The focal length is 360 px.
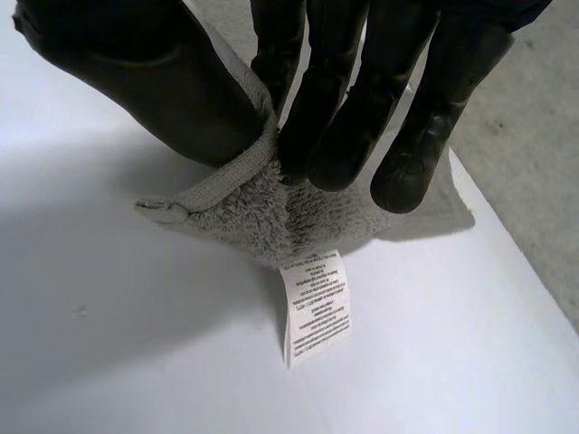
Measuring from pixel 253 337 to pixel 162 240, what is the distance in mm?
51

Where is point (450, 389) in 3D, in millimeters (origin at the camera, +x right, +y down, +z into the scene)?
(97, 104, 210)

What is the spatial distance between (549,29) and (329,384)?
603 mm

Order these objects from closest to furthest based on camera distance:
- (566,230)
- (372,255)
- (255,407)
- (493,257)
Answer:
(255,407), (372,255), (493,257), (566,230)

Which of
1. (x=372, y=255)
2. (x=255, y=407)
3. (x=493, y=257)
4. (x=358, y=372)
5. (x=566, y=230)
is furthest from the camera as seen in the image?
(x=566, y=230)

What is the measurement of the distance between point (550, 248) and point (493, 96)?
9.82 inches

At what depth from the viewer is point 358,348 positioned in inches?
6.92

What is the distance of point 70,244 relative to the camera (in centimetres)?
11.4

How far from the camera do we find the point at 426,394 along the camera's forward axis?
19.3 centimetres

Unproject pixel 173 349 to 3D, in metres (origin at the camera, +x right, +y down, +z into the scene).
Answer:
(-0.037, 0.045, 0.117)

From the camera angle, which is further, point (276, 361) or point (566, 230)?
point (566, 230)

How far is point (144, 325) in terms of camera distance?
0.115 m

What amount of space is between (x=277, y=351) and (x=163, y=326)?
0.158ft

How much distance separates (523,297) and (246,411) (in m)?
0.415

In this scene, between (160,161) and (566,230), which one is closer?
(160,161)

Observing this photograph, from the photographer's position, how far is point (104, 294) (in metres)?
0.113

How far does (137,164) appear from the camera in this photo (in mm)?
147

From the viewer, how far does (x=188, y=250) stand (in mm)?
139

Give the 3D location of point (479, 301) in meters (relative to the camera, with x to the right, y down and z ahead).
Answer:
(0.169, 0.077, 0.309)

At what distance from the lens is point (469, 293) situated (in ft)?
1.000

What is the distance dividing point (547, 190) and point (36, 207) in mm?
629

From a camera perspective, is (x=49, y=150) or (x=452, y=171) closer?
(x=49, y=150)

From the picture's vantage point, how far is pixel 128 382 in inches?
4.07
